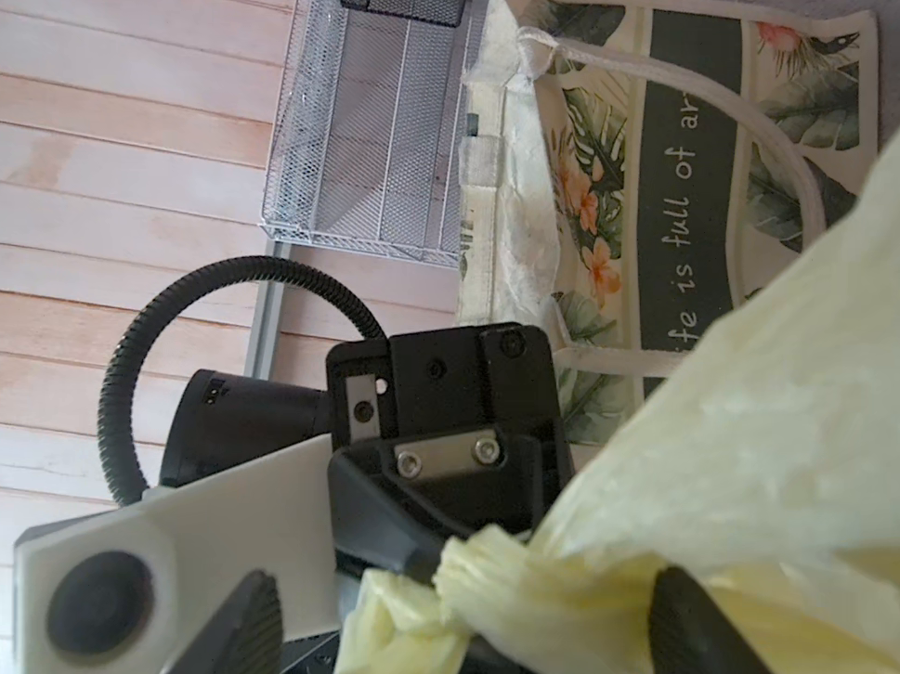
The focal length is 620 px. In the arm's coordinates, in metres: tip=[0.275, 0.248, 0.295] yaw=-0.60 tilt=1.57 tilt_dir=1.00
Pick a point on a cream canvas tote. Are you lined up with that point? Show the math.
Cream canvas tote: pixel (674, 164)
Spot straight below the gripper: (500, 607)
Offset right in the image: about -0.031 m (measured parallel to the ground, though from here the point appears right of the landing spot)
Offset up in the image: about 0.327 m
Image right, in the arm's axes = (cos(yaw), sin(yaw)) = (cos(-0.60), sin(-0.60)) = (0.825, -0.565)
Image up, in the arm's axes = (-sin(yaw), cos(yaw)) = (0.565, 0.825)
Move = offset right * image right + offset up * image up = -0.031 * (0.825, -0.565) + 0.327 * (0.565, 0.825) = (0.159, 0.287) m
Goal = tip + move = (0.275, 0.248) + (0.159, 0.287) = (0.434, 0.535) m
Distance to move = sqrt(0.159^2 + 0.287^2) = 0.328 m
Lined up (within 0.02 m)? 0.328 >= 0.02, so no
